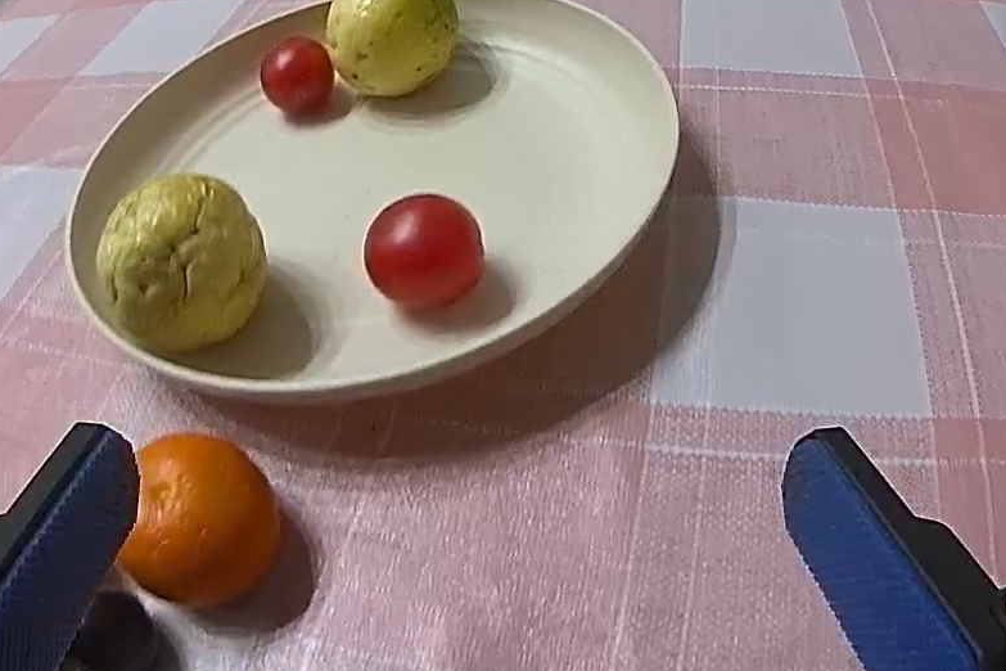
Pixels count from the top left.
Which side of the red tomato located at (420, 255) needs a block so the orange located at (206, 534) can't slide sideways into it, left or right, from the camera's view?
left
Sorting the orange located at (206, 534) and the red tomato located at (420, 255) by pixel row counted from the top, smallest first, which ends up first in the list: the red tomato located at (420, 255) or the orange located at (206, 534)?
the red tomato
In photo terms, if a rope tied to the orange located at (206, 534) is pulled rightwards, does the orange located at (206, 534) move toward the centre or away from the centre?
toward the centre
